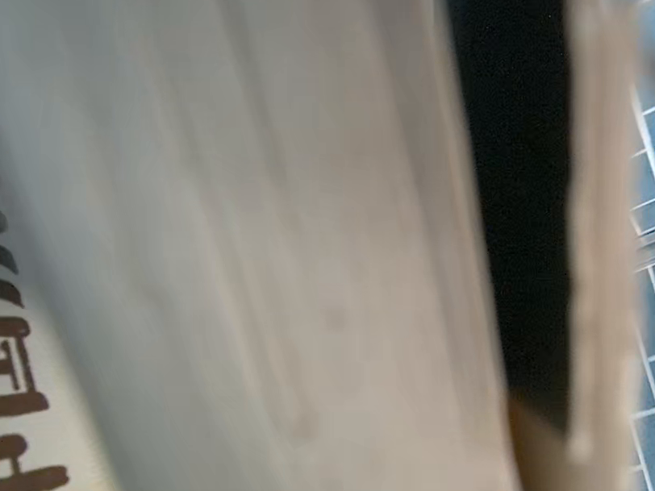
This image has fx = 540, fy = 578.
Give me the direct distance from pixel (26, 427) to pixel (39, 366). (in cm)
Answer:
1.3 centimeters.
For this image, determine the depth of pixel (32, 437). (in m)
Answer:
0.128 meters.
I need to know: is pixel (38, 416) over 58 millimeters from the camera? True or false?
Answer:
True.
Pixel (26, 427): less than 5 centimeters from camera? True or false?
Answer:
False.
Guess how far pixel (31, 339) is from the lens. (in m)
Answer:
0.137 meters.
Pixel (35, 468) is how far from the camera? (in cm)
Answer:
12.6 centimeters.
